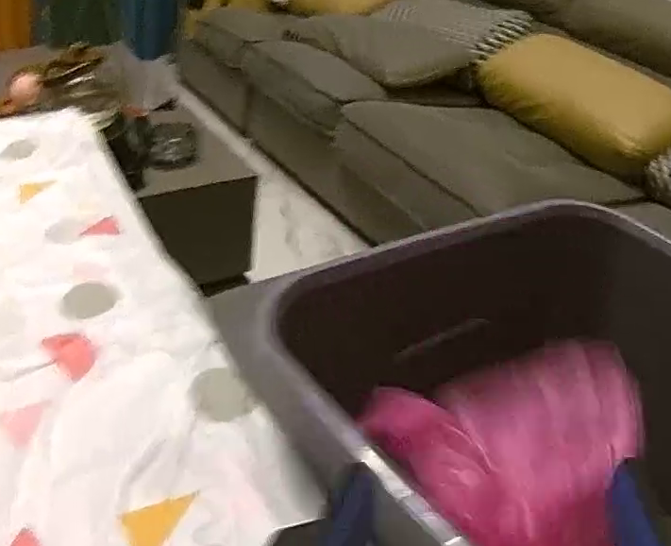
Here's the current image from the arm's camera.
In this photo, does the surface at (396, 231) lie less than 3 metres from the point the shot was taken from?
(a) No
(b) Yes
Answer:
(b)
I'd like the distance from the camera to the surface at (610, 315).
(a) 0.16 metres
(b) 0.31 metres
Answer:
(b)
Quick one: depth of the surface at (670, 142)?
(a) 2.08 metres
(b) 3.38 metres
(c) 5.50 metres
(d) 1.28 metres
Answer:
(d)
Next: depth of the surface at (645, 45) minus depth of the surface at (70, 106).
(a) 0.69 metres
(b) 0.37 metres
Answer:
(a)
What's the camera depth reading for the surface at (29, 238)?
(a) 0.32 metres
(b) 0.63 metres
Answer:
(a)
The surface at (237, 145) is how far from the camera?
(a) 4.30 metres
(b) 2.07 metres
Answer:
(b)
